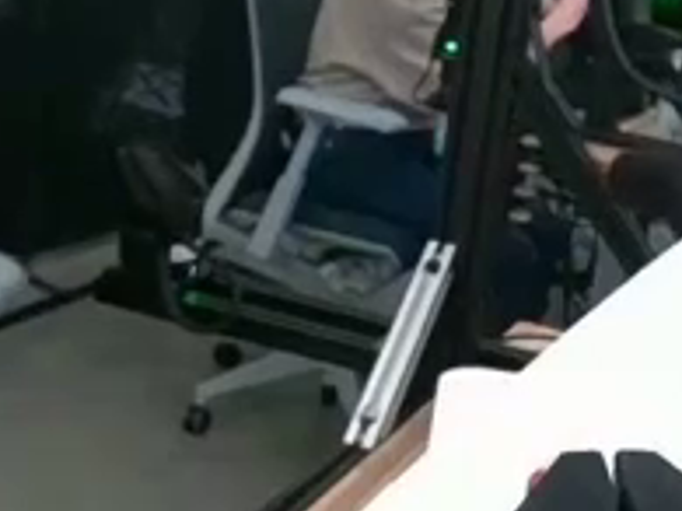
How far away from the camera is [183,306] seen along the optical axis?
912mm

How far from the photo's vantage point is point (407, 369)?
729 millimetres

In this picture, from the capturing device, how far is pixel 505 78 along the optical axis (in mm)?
717

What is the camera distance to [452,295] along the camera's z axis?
74.6 centimetres

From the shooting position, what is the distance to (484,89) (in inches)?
28.32

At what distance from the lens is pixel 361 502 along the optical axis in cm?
63.5
